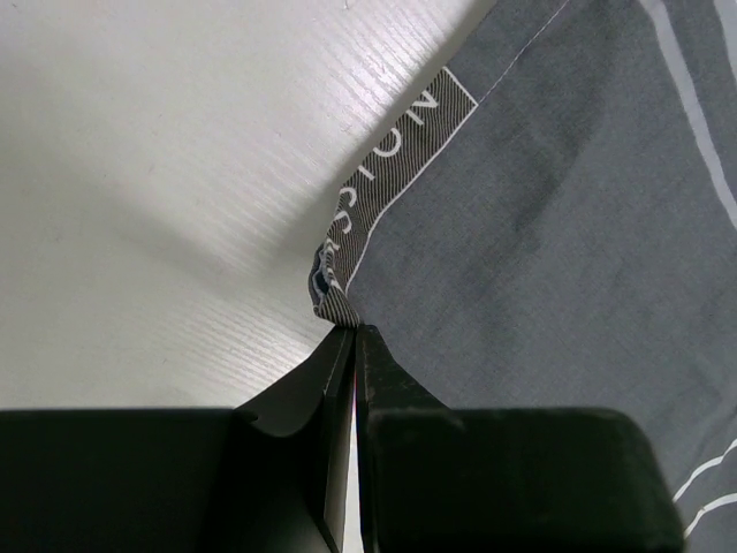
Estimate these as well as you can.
viewer distance to the point at (x=146, y=66) (centimetres) = 13.4
camera-to-point at (x=354, y=83) distance (centimetres) = 15.0
the point at (x=294, y=91) camera distance (centimetres) = 14.6
